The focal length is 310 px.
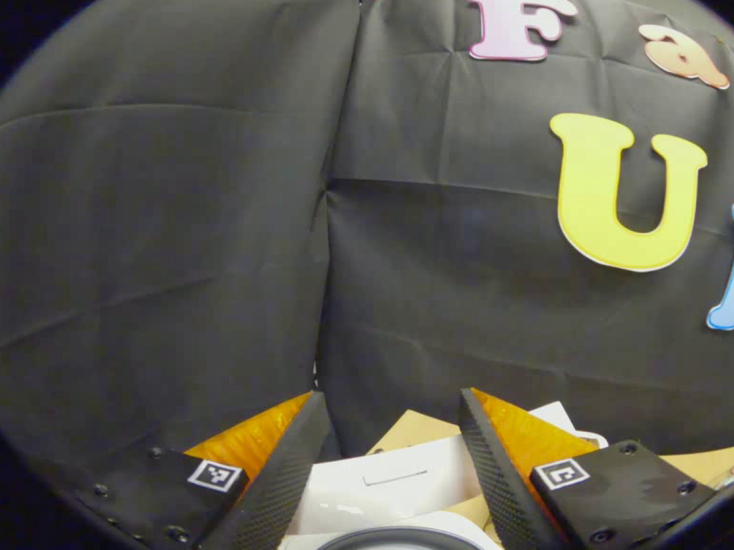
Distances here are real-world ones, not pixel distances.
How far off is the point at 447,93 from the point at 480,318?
57.9 cm

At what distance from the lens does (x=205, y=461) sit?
7.1 centimetres

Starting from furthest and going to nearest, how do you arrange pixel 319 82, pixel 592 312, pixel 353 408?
pixel 353 408
pixel 319 82
pixel 592 312

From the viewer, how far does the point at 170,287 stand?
0.51 meters

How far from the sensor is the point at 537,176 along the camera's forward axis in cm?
49.2

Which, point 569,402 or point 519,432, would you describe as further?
point 569,402

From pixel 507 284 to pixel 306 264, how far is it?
46.0cm

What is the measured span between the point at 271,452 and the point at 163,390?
0.64m

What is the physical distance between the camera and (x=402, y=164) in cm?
63.6

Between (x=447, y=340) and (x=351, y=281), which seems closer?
(x=447, y=340)

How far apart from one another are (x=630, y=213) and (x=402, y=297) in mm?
548

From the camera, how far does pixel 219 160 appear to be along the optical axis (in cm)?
51.1

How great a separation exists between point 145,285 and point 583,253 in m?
0.85

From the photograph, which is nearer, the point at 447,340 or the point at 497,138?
the point at 497,138

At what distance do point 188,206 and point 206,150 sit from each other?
0.13 m

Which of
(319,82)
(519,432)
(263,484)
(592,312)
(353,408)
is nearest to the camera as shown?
(263,484)

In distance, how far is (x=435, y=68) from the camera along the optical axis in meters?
0.54

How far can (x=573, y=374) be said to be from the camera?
511 millimetres

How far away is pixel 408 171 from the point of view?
63.3 centimetres

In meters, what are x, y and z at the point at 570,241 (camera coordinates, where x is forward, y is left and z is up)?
(0.483, -0.391, 0.071)

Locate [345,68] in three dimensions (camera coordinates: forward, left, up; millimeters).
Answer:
(621, 73, 617)

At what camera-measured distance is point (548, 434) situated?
8.6 centimetres

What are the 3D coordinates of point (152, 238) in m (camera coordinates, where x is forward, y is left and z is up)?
(0.460, 0.408, 0.075)
